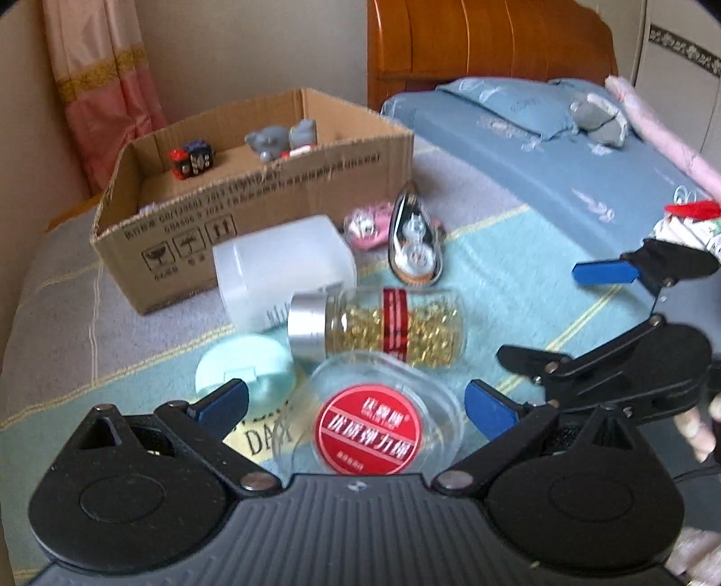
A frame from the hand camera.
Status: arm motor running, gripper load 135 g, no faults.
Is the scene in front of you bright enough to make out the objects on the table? Yes, the scene is well lit and the objects on the table are easy to make out.
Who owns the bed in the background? I can't tell who owns the bed from this photo.
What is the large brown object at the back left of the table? It is an open cardboard box with a few small items inside.
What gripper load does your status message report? 135 g
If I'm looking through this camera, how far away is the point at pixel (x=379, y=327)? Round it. approximately 0.17 meters
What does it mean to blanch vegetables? Boil them briefly, then cool them in ice water.
